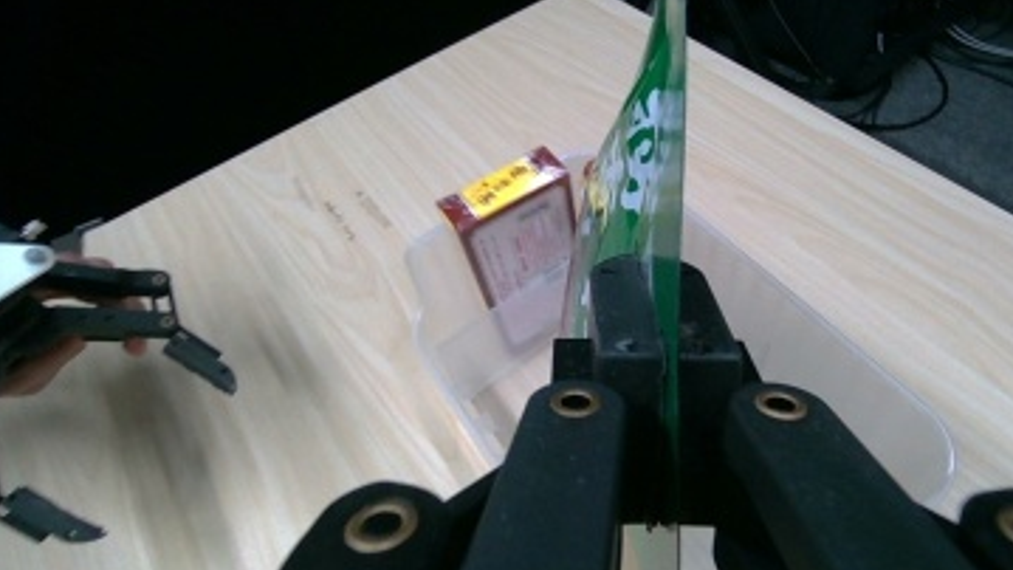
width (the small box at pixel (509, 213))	5.5 cm
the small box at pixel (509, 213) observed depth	27.7 cm
